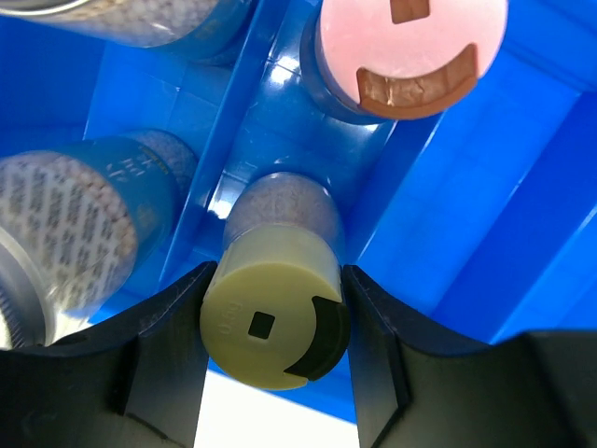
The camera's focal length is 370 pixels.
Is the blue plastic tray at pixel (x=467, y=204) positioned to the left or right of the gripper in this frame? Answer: right
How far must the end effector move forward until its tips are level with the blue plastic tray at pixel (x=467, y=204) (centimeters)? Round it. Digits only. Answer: 7
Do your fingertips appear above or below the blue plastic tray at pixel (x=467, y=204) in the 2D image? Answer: below
